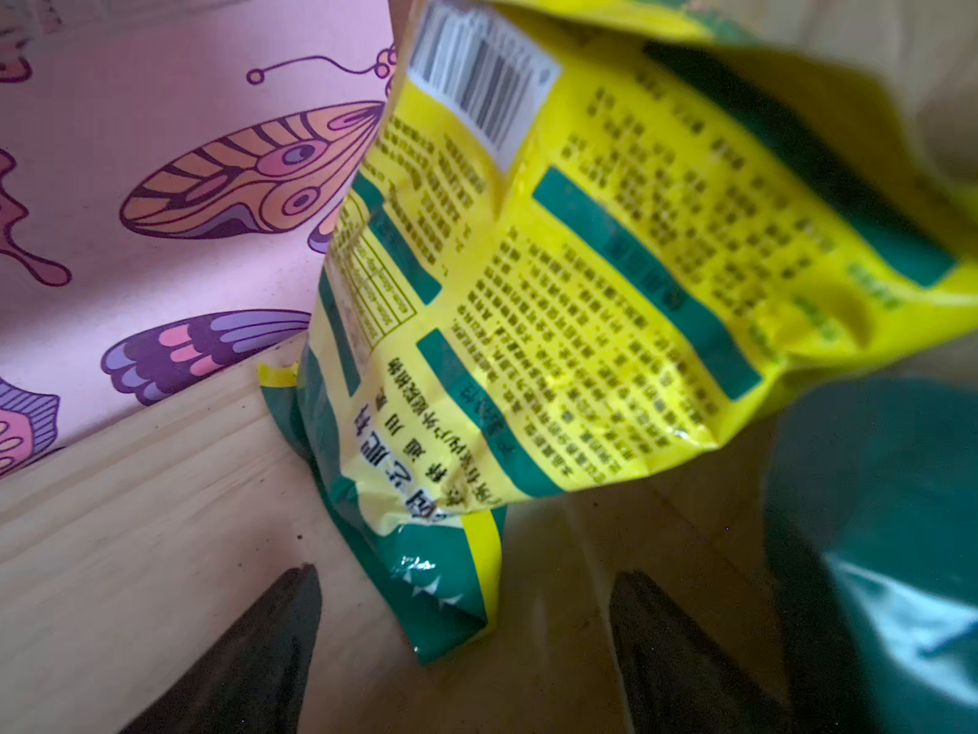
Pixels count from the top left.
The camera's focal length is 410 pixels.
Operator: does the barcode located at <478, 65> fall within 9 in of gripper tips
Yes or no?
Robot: Yes
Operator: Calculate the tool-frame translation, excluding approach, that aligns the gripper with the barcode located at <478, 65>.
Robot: Right by 0.1 in and up by 3.8 in
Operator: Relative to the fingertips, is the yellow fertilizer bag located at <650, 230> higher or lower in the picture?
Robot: Higher
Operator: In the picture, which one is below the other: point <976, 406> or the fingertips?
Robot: The fingertips
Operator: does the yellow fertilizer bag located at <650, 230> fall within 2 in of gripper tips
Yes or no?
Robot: No
